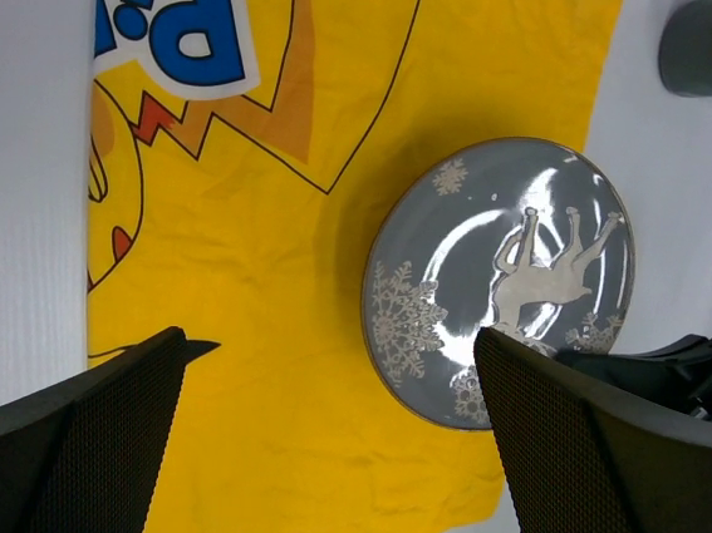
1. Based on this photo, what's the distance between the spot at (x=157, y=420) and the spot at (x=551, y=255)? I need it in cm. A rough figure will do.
32 cm
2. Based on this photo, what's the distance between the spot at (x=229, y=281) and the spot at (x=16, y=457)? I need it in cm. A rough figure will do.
26 cm
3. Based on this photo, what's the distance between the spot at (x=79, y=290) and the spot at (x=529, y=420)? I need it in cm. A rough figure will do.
27 cm
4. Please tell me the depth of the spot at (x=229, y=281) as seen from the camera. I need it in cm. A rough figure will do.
32 cm
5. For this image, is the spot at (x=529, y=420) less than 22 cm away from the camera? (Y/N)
Y
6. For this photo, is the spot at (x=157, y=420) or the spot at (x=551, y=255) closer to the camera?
The spot at (x=157, y=420)
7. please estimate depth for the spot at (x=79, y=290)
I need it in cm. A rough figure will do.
28 cm
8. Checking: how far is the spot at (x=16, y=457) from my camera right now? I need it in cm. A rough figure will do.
7 cm
